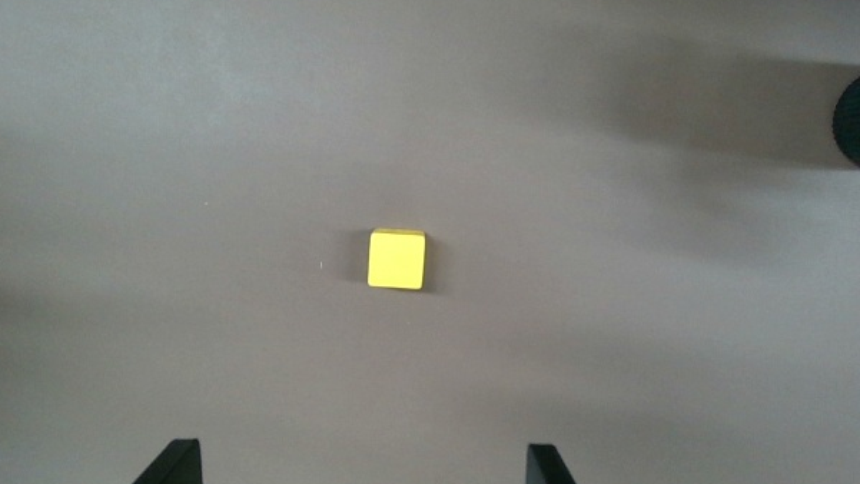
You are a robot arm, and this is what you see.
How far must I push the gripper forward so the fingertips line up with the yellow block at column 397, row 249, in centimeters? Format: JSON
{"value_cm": 34.3}
